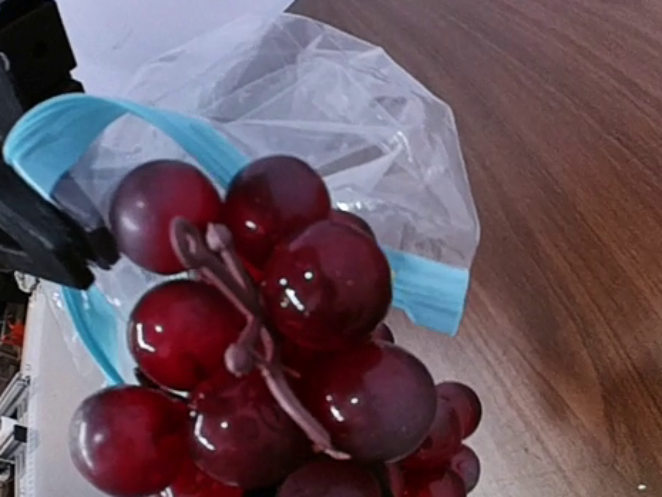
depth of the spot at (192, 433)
7.1 centimetres
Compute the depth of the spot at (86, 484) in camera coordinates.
48.9 centimetres
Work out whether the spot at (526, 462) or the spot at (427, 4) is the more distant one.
The spot at (427, 4)
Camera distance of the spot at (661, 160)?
22.1 centimetres
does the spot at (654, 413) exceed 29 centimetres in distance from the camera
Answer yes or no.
No
